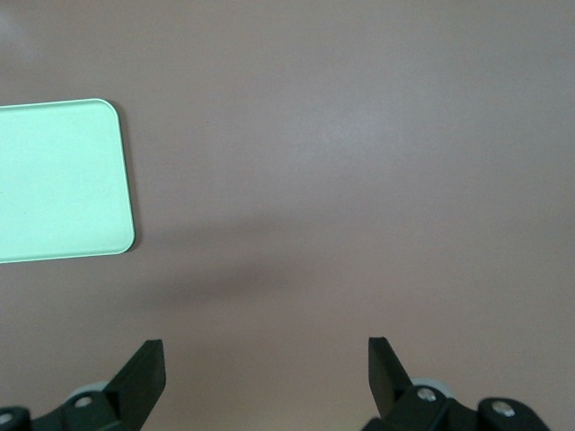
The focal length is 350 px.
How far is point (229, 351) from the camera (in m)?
0.641
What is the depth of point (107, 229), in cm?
60.9
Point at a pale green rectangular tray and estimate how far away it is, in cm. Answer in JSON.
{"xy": [65, 195], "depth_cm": 60.2}
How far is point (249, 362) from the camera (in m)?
0.643
